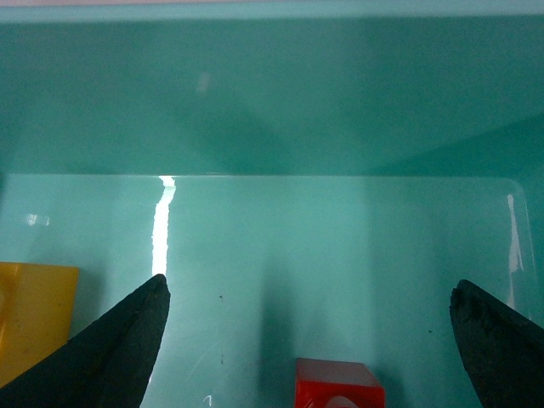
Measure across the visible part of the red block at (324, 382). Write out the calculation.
Actual size ≈ 2.9 cm
Edge pixels: (295, 382), (378, 382)
Size in pixels = 378 − 295 = 83 px
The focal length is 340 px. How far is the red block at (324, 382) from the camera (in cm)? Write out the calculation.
Distance = focal length × actual size / size in pixels = 340 × 2.9 / 83 = 11.9 cm
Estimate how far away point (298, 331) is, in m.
0.156
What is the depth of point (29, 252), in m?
0.170
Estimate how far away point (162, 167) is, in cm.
16.4
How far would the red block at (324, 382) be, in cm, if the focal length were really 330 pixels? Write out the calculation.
Distance = focal length × actual size / size in pixels = 330 × 2.9 / 83 = 11.5 cm
